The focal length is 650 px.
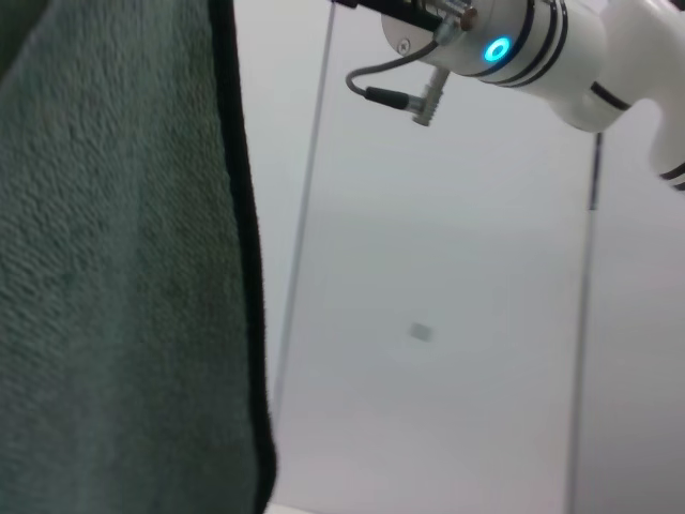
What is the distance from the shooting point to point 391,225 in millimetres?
880

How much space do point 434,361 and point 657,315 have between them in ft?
0.926

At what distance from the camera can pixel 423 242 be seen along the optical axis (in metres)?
0.869

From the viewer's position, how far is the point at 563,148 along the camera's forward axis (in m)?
0.860

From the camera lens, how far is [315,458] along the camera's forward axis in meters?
0.844

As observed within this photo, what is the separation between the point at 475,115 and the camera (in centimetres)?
88.8

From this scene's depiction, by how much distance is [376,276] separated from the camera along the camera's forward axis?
0.871m

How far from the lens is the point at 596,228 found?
2.766 ft

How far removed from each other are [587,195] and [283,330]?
0.433 m

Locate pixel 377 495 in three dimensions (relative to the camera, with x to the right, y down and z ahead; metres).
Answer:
(0.053, 0.296, 0.824)

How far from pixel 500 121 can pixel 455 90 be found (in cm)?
7.6

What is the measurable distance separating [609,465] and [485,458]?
0.147 m

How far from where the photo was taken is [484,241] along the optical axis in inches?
33.69

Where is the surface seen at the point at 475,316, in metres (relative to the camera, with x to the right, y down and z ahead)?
(0.181, 0.073, 0.841)
